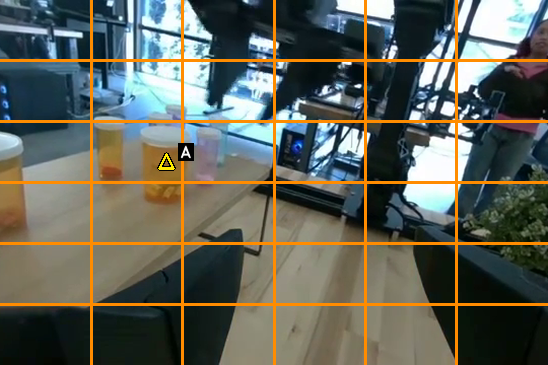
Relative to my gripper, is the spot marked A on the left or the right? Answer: left
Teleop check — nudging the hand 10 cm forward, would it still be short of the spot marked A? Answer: yes
